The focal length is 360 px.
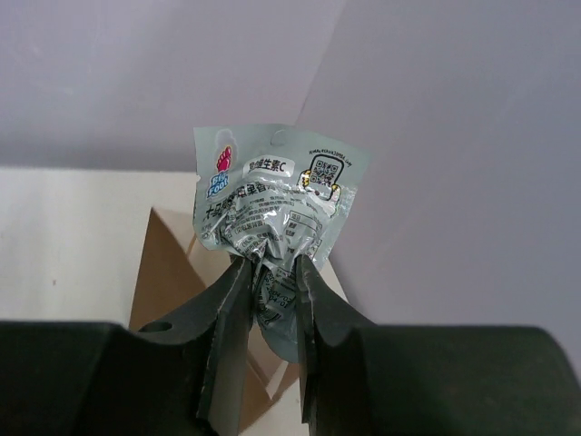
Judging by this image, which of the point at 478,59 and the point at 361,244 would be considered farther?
the point at 361,244

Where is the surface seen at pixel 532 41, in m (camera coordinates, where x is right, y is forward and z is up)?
(0.276, 0.401, 0.208)

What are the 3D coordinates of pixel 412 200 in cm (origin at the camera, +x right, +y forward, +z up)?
(19.2, 55.9, 3.6)

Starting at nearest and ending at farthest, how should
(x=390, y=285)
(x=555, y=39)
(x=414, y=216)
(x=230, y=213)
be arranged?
(x=230, y=213) → (x=555, y=39) → (x=414, y=216) → (x=390, y=285)

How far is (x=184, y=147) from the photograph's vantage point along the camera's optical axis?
0.79m

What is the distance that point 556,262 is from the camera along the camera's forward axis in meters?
0.38

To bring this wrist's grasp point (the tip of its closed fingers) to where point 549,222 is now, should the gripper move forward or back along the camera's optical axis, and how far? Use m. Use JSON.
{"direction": "forward", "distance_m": 0.238}

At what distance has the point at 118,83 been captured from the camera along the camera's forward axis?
63.1 cm

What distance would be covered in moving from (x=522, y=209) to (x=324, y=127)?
0.43 meters

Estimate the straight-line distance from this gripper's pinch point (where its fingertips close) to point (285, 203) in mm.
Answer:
26

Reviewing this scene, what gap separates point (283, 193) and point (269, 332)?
0.05m

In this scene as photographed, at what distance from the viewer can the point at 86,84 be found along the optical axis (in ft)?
2.01

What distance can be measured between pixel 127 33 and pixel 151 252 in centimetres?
41.1

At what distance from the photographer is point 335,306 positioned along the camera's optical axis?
9.0cm

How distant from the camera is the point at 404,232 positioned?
1.898ft

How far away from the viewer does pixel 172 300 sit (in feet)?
1.20

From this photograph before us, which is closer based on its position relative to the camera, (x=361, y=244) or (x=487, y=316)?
(x=487, y=316)

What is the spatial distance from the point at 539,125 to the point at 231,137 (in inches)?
15.79

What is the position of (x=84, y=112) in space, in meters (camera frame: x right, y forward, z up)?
(-0.381, 0.650, 0.205)

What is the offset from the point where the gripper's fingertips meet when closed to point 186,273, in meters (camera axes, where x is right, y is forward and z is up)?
(-0.090, 0.179, -0.030)

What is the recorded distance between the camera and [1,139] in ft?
2.09

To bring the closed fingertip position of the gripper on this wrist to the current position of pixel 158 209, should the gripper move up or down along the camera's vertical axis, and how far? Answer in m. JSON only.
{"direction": "up", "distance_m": 0.030}

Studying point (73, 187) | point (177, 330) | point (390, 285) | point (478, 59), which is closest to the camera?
point (177, 330)

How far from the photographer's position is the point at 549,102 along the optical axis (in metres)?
0.39

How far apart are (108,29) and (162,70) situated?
10.2cm

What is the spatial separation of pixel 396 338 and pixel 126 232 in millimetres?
674

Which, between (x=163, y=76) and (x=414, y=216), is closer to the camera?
(x=414, y=216)
